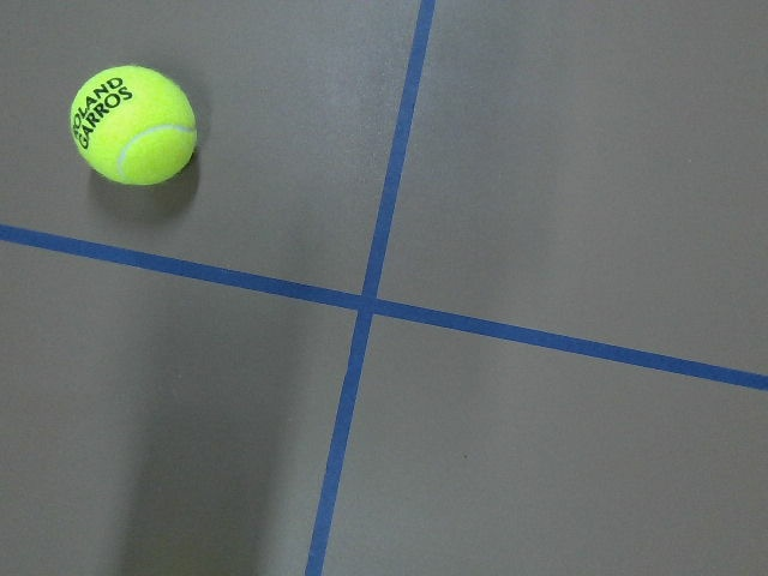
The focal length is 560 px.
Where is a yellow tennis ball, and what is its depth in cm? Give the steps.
Position in the image: (132, 119)
Edge pixels: (133, 66), (133, 184)
Apparent size = 184 − 66 = 118 px
Physical size ≈ 6.5 cm
Depth = focal length × physical size / apparent size = 560 × 6.5 / 118 = 30.8 cm
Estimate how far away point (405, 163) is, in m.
0.37
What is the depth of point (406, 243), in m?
0.37
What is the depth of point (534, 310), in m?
0.37
